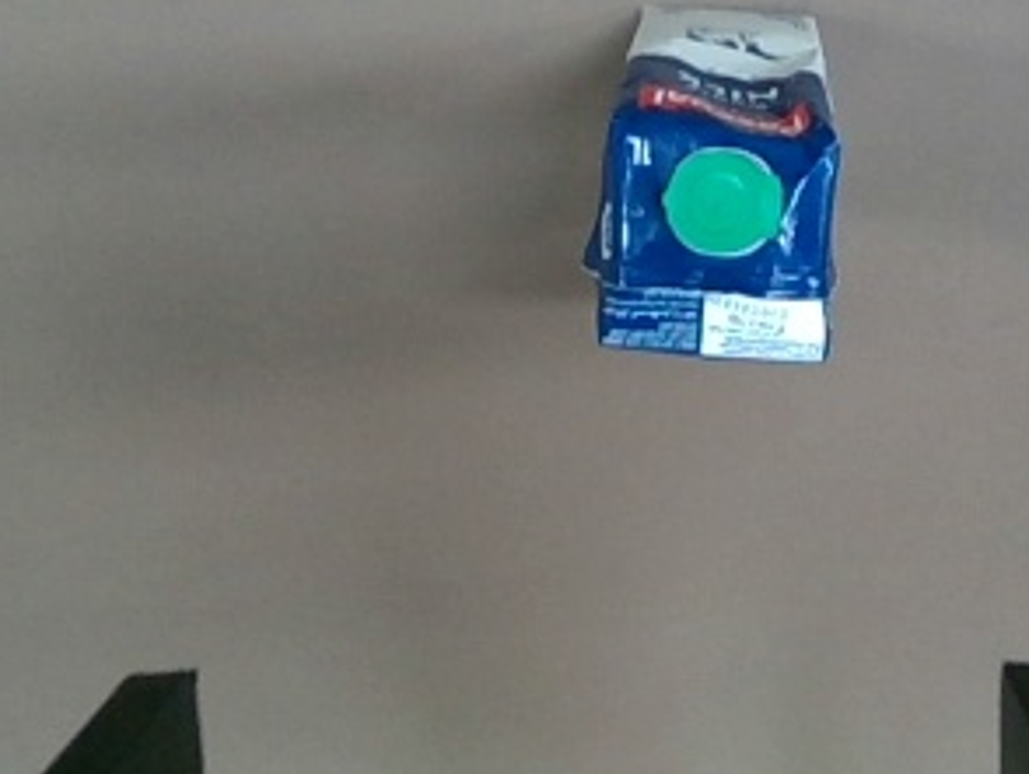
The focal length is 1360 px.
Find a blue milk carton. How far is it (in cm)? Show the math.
Position in the image: (708, 243)
Edges: (602, 175), (836, 190)
Apparent span = sqrt((836 - 602)^2 + (190 - 175)^2) = 234 px
True span ≈ 7.1 cm
Distance from the camera = focal length * true span / apparent span = 1360 * 7.1 / 234 = 41.3 cm
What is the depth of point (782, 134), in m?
0.41
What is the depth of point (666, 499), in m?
0.65
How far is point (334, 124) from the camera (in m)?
0.60
